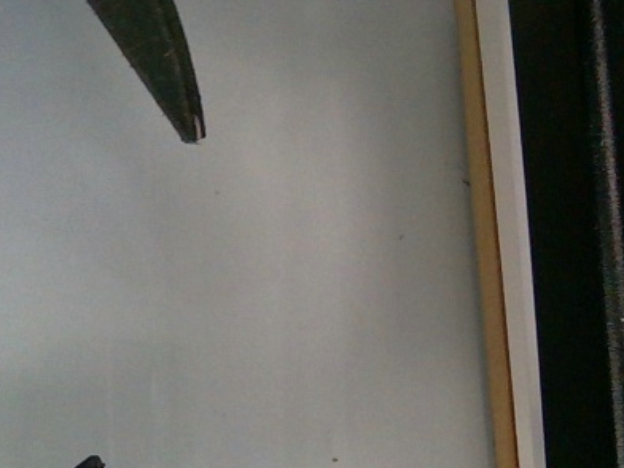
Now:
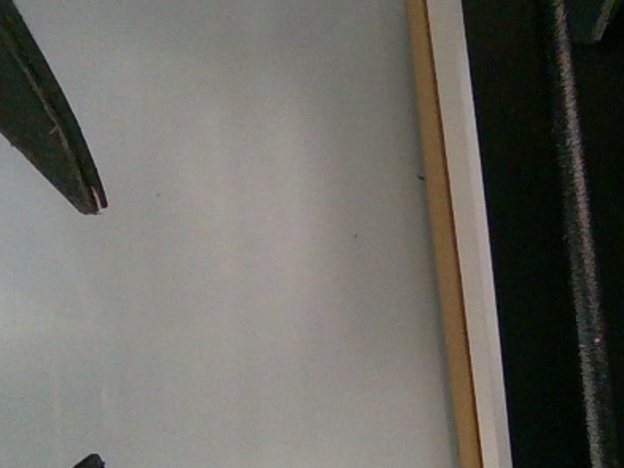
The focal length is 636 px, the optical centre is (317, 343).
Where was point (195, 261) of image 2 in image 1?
[246, 255]
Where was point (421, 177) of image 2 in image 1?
[465, 180]
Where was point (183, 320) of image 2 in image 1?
[234, 311]
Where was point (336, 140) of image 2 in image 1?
[384, 142]
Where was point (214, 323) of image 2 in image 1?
[262, 315]
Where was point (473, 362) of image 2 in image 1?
[513, 362]
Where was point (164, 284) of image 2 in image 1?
[217, 276]
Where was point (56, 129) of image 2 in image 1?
moved
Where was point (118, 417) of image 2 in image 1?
[170, 402]
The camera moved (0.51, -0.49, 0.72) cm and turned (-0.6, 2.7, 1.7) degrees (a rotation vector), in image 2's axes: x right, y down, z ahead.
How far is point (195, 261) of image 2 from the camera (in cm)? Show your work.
Match in image 1: (246, 255)
Lens distortion: small
Corrected for the turn = (246, 255) rotated by (0.6, -2.7, -1.7) degrees = (213, 250)
Parallax in x = 213 - 195 = 18 px
Pixels from centre = 213 - 317 = -104 px
Depth = (focal length · move right - pixels from centre · move ahead) / parallax = (636 · 0.51 - (-104) · 0.72) / 18 = (324.36 - (-74.88)) / 18 = 399.24 / 18 = 22.2 cm
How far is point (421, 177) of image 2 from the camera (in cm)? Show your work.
Match in image 1: (465, 180)
Lens distortion: small
Corrected for the turn = (465, 180) rotated by (0.6, -2.7, -1.7) degrees = (429, 171)
Parallax in x = 429 - 421 = 8 px, too small to triangulate
Depth by eye ≈ 28.3 cm
